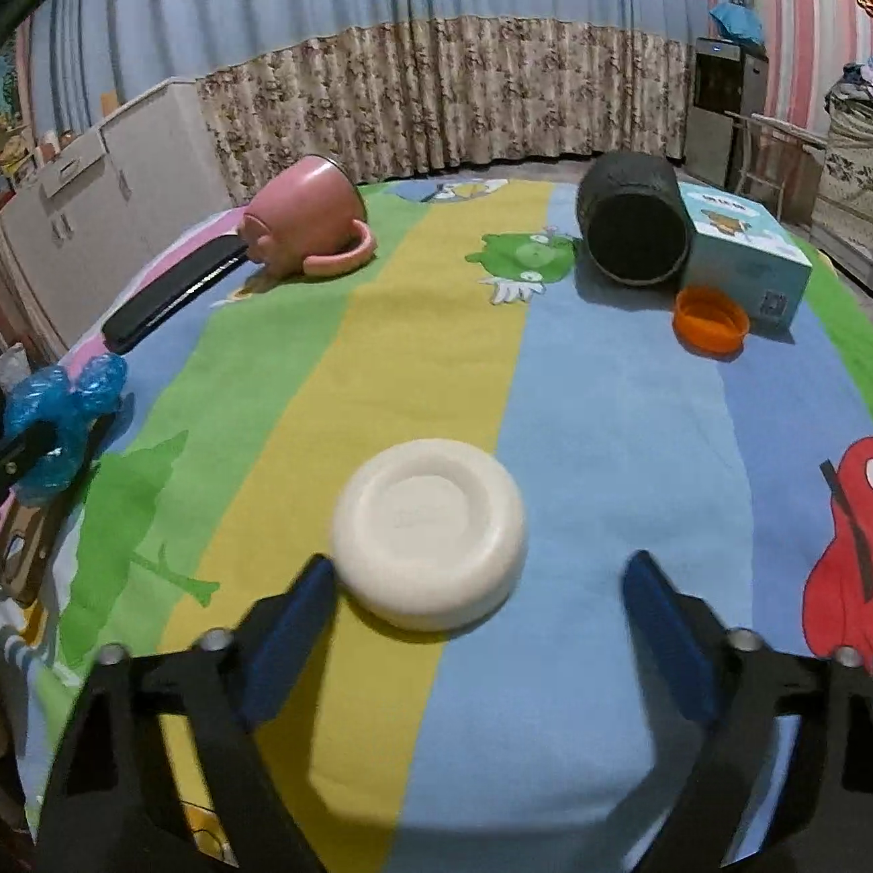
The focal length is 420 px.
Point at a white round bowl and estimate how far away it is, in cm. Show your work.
Position in the image: (430, 531)
Edges: (330, 535), (526, 535)
Size in the image = 526 - 330 = 196 px
Physical size: about 5.6 cm
Depth = focal length * physical size / size in the image = 420 * 5.6 / 196 = 12.0 cm
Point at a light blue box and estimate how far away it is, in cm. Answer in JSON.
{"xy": [746, 262], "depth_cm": 16.4}
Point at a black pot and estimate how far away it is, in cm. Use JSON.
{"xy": [635, 225], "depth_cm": 17.5}
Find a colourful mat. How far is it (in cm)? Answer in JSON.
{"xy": [612, 437], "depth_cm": 14.5}
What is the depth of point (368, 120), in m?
1.56
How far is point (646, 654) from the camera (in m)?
0.10
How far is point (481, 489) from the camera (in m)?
0.12
